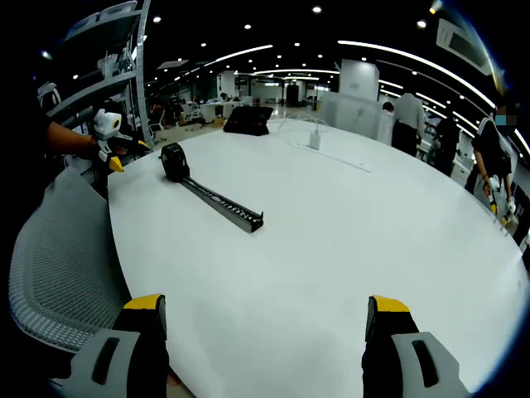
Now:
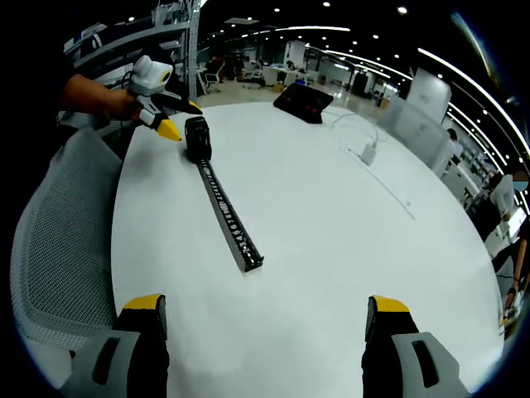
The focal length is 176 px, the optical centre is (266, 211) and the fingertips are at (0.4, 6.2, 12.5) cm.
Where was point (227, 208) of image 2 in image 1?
[219, 198]
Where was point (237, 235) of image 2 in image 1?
[236, 210]
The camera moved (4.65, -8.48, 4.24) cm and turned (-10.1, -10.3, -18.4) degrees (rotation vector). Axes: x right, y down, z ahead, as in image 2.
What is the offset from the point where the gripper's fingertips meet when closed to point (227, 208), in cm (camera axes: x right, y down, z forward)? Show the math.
Same point in image 1: (219, 198)
Lens distortion: small
With the camera's turn undone = (219, 198) rotated by (10.1, 10.3, 18.4) degrees = (262, 158)
Shift in y = 158 − 208 = -50 px
Pixels from centre = 158 − 211 = -53 px
Depth = (focal length × move down − pixels from centre × move ahead) / shift = (176 × (-8.48) − (-53) × 4.24) / (-50) = (-1492.48 − (-224.72)) / (-50) = -1267.76 / (-50) = 25.4 cm
Right of the camera ≈ -5.8 cm
Down from the camera ≈ -0.4 cm
Offset = (right, down, depth) − fingertips = (-5.8, -0.4, 25.4) − (0.4, 6.2, 12.5) = (-6.2, -6.6, 12.9) cm
Would the fingertips close on that exact spot? no
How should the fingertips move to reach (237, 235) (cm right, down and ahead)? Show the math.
Same point in image 1: (236, 210)
Lens distortion: small
With the camera's turn undone = (236, 210) rotated by (10.1, 10.3, 18.4) degrees = (274, 175)
Shift in y = 175 − 235 = -60 px
Pixels from centre = 175 − 211 = -36 px
Depth = (focal length × move down − pixels from centre × move ahead) / shift = (176 × (-8.48) − (-36) × 4.24) / (-60) = (-1492.48 − (-152.64)) / (-60) = -1339.84 / (-60) = 22.3 cm
Right of the camera = (x − centre x) × depth / focal length = (237 − 266) × 22.3 / 176 = -3.7 cm
Down from the camera = (y − centre y) × depth / focal length = (235 − 211) × 22.3 / 176 = 3.0 cm
Offset = (right, down, depth) − fingertips = (-3.7, 3.0, 22.3) − (0.4, 6.2, 12.5) = (-4.1, -3.2, 9.8) cm
Would the fingertips close on that exact spot? no
